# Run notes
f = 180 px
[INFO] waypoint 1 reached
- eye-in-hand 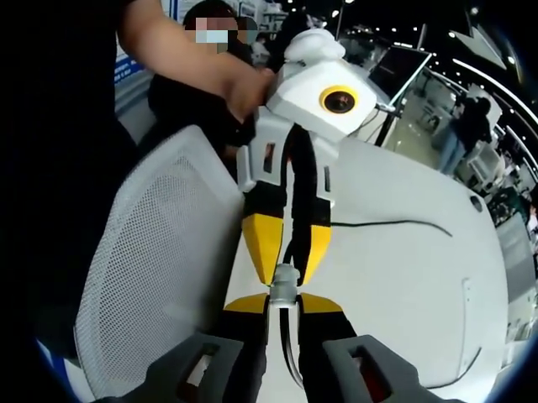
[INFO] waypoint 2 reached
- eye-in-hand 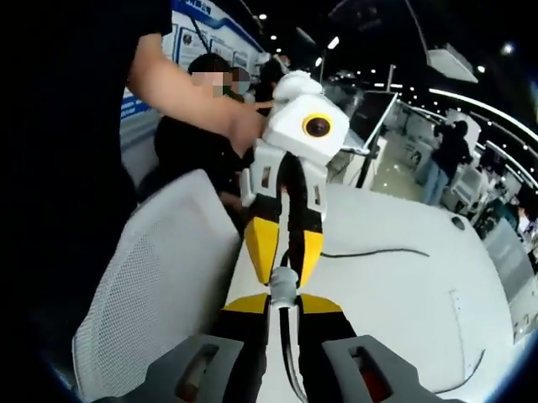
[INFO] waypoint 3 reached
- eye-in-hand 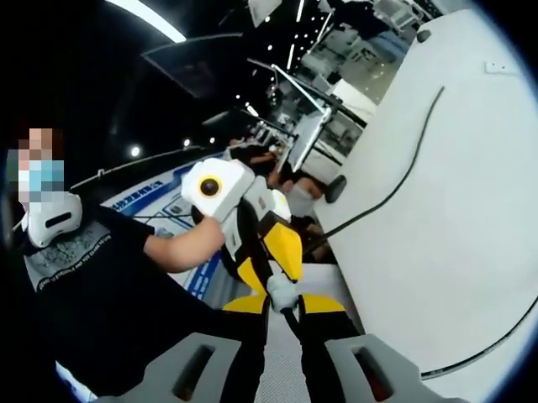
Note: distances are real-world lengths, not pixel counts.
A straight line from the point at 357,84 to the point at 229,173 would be 453 cm long.
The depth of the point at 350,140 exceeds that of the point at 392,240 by 193 cm.
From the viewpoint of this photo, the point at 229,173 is 19 cm away.
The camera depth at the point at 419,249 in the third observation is 19 cm.
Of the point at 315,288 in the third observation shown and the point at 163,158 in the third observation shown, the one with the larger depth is the point at 163,158 in the third observation shown.
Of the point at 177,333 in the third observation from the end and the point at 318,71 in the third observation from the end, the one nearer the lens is the point at 318,71 in the third observation from the end.
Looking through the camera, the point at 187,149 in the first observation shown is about 23 cm away.
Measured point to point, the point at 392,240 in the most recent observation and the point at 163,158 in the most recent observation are 347 cm apart.
